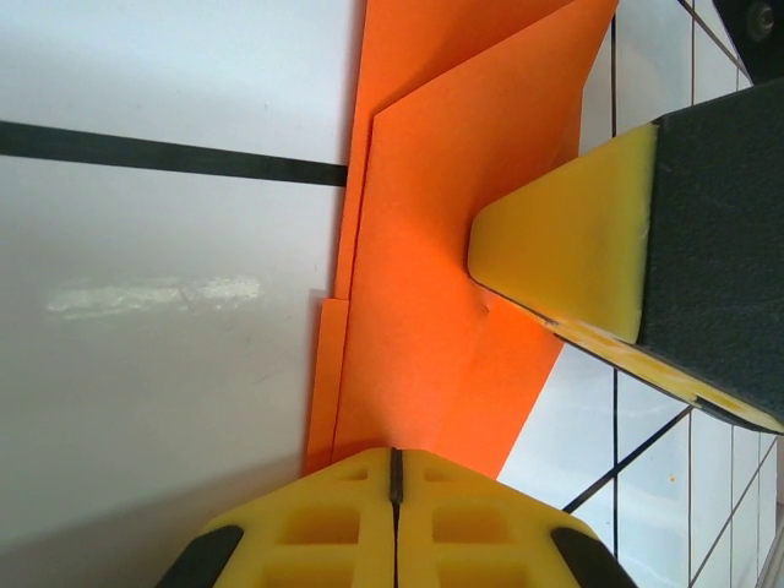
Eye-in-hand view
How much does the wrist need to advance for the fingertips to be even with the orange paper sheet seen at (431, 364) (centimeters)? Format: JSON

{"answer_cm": 1.7}

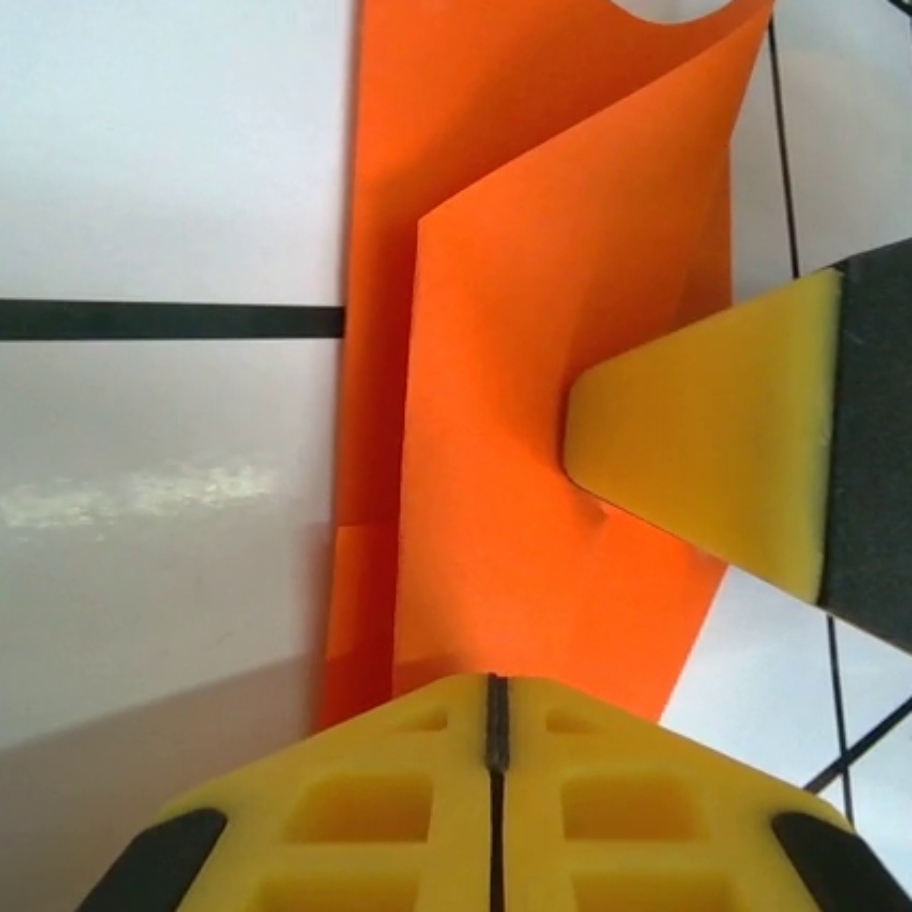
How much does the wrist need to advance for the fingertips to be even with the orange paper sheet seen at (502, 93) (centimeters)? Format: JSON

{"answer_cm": 6.7}

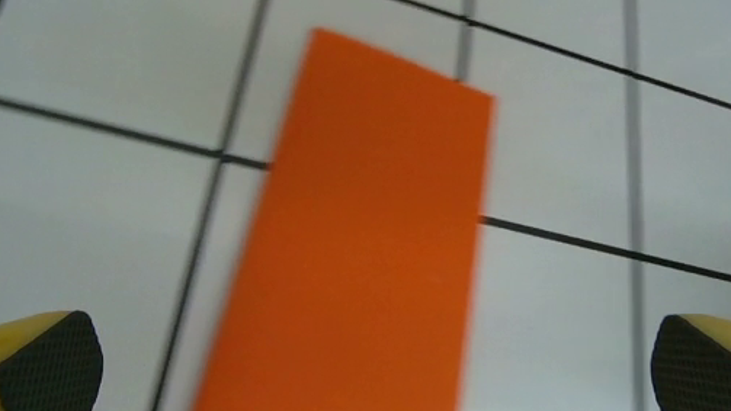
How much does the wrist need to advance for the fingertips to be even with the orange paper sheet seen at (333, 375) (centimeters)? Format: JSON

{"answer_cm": 8.4}

